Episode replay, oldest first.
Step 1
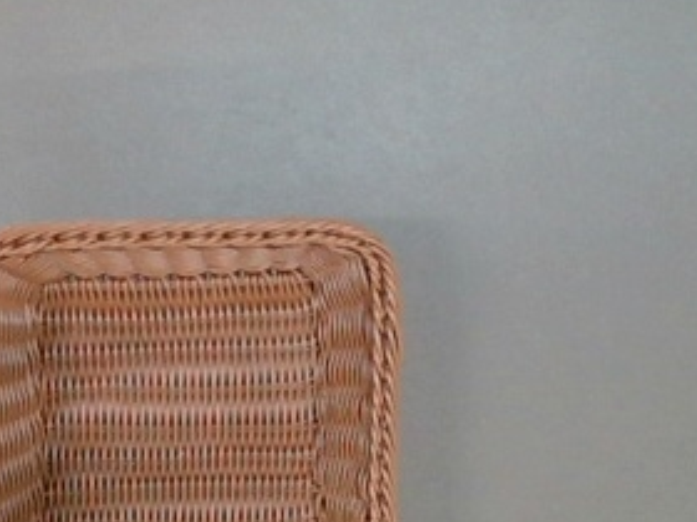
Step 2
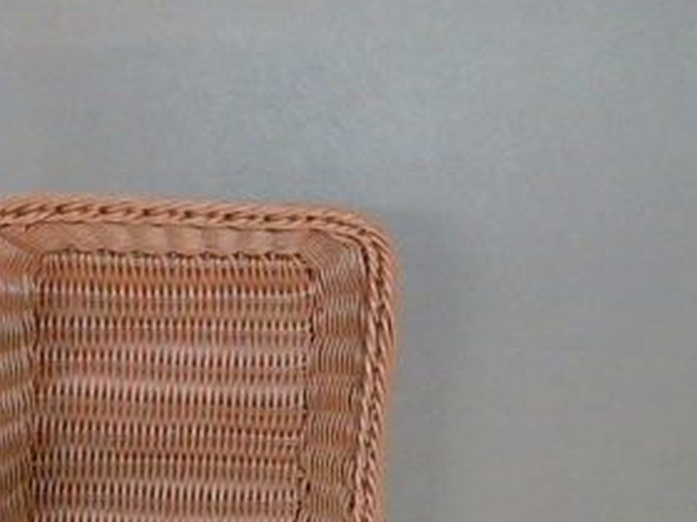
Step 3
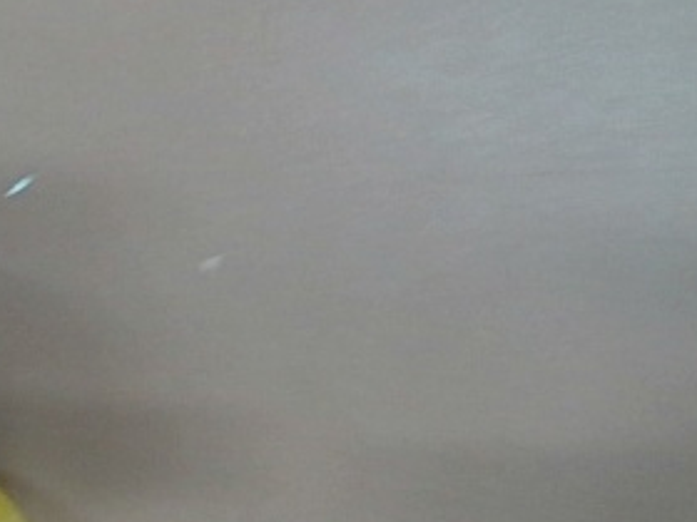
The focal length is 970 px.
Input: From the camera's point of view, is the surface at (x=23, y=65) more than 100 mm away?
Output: yes
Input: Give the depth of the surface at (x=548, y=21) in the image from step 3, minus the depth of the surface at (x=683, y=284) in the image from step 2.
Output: -322 mm
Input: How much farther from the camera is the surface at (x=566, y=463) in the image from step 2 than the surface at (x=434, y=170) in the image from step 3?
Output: 318 mm
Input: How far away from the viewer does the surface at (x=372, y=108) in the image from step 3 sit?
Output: 302 mm
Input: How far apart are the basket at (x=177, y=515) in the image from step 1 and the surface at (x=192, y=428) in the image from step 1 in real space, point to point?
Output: 55 mm
